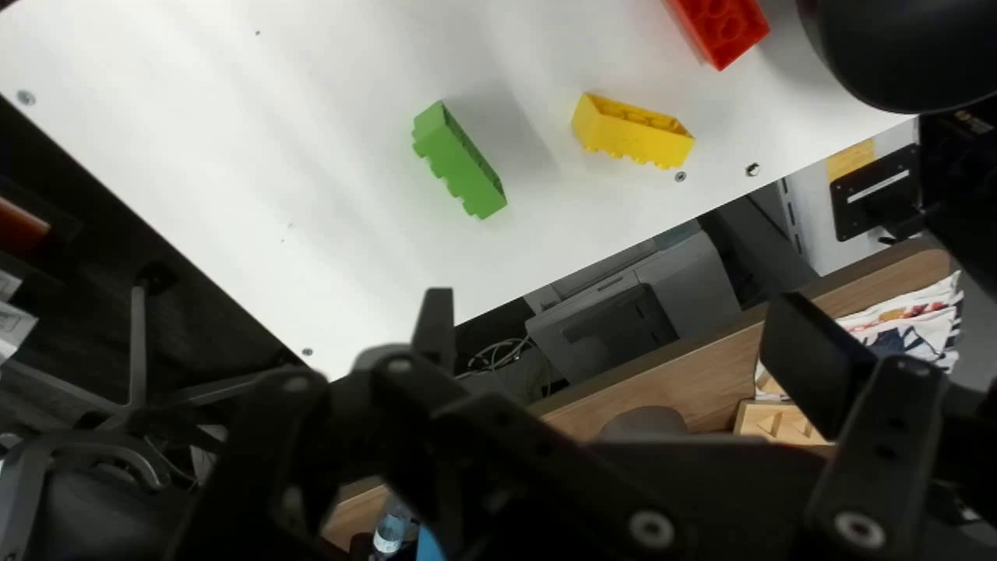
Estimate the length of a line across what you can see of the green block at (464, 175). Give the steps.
Real size ≈ 6.9 cm
Edges: (420, 114), (492, 214)
Size in pixels = √((492 − 420)² + (214 − 114)²) = 123 px
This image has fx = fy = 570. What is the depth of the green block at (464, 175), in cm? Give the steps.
Distance = focal length × real size / size in pixels = 570 × 6.9 / 123 = 32.0 cm
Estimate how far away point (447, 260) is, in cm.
39.6
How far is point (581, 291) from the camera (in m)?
1.244
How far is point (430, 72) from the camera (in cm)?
31.1
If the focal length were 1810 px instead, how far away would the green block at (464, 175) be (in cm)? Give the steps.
Distance = focal length × real size / size in pixels = 1810 × 6.9 / 123 = 101.5 cm
